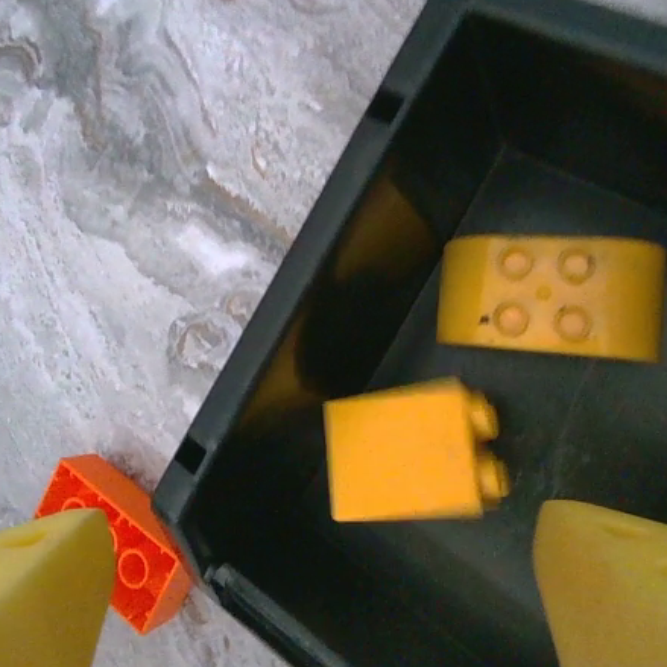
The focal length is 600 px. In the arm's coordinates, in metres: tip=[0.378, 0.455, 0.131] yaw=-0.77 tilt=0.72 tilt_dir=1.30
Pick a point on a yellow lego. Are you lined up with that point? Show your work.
Yellow lego: pixel (415, 450)
Where the gripper would land, going straight down: (420, 487)
Error right in the picture: about -0.001 m
Error up in the picture: about 0.009 m
Picture right, in the arm's axes = (cos(yaw), sin(yaw)) = (cos(-0.77), sin(-0.77)) = (0.718, -0.696)
Picture up, in the arm's axes = (-sin(yaw), cos(yaw)) = (0.696, 0.718)
Move = error right * picture right + error up * picture up = -0.001 * (0.718, -0.696) + 0.009 * (0.696, 0.718) = (0.006, 0.007) m
Target = tip + move = (0.378, 0.455) + (0.006, 0.007) = (0.384, 0.462) m
Length of the move = sqrt(0.006^2 + 0.007^2) = 0.009 m
Lined up (within 0.02 m)? 0.009 < 0.02, so yes
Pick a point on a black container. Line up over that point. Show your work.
Black container: pixel (284, 324)
Where the gripper would land, going straight down: (420, 487)
Error right in the picture: about -0.019 m
Error up in the picture: about 0.038 m
Picture right, in the arm's axes = (cos(yaw), sin(yaw)) = (cos(-0.77), sin(-0.77)) = (0.718, -0.696)
Picture up, in the arm's axes = (-sin(yaw), cos(yaw)) = (0.696, 0.718)
Move = error right * picture right + error up * picture up = -0.019 * (0.718, -0.696) + 0.038 * (0.696, 0.718) = (0.013, 0.041) m
Target = tip + move = (0.378, 0.455) + (0.013, 0.041) = (0.391, 0.496) m
Length of the move = sqrt(0.013^2 + 0.041^2) = 0.043 m
Lined up before the move (within 0.02 m)? 0.043 >= 0.02, so no
